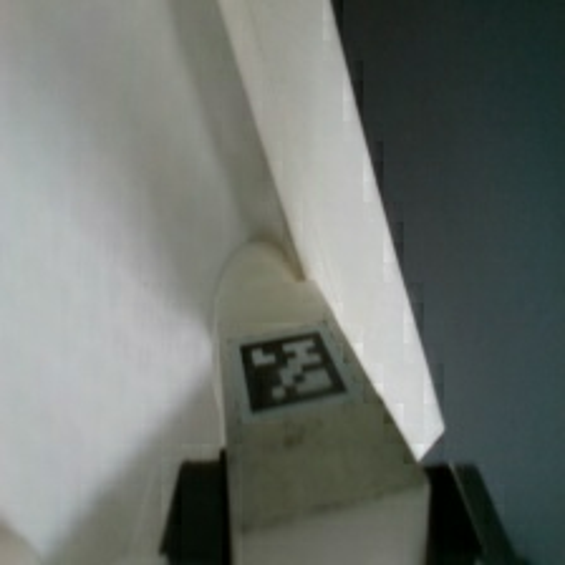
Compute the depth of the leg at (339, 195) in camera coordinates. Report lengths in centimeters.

The camera is 12 centimeters from the leg at (339, 195).

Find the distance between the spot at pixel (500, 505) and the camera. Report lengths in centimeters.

Roughly 18 centimeters.

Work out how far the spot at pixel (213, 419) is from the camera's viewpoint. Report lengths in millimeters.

The depth is 152 millimeters.

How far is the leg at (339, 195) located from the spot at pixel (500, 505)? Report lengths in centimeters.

13 centimeters or so.

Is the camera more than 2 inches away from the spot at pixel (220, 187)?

Yes

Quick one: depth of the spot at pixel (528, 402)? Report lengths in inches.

The spot at pixel (528, 402) sits about 7 inches away.

